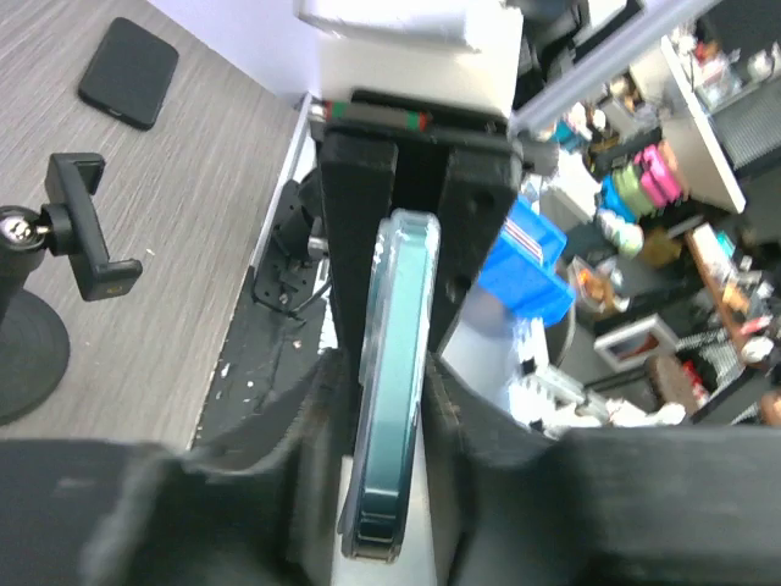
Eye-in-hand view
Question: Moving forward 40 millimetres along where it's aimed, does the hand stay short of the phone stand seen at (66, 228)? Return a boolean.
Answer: True

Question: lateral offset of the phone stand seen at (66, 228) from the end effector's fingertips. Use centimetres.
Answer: Just about 15.8 centimetres to the left.

